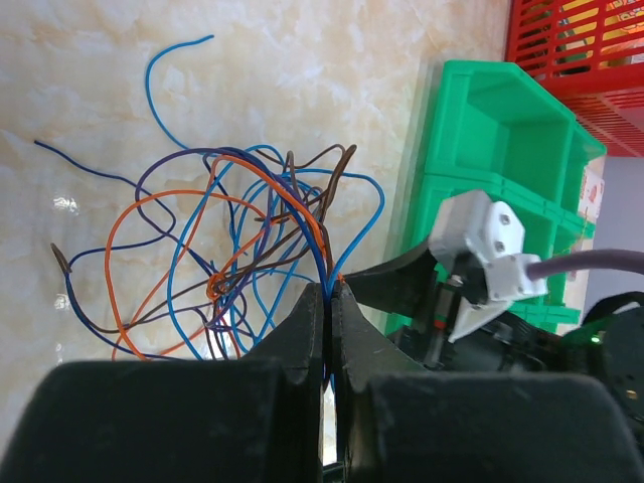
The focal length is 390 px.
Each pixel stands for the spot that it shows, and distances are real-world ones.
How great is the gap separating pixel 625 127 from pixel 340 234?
44.2cm

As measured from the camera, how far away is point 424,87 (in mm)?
423

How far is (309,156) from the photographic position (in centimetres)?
34.3

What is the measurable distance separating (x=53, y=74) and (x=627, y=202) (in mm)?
922

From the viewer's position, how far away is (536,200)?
427 millimetres

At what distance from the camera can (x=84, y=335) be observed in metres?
0.251

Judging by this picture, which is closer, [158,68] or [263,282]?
[158,68]

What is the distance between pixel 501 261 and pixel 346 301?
0.303 ft

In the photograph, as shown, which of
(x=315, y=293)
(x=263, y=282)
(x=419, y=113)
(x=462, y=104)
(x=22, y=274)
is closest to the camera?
(x=315, y=293)

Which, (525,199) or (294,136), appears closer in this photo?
(294,136)

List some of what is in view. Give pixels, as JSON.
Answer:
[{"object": "cables", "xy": [221, 252]}]

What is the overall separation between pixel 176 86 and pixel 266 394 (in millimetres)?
284

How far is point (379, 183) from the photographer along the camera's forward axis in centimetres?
39.7

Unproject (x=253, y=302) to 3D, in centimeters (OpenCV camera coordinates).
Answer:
(-6.1, 5.0, 32.4)

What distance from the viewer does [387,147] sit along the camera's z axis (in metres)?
0.399

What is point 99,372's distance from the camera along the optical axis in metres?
0.034

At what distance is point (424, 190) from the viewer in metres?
0.397

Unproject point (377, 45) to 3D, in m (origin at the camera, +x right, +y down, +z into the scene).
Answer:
(0.049, -0.190, 0.379)
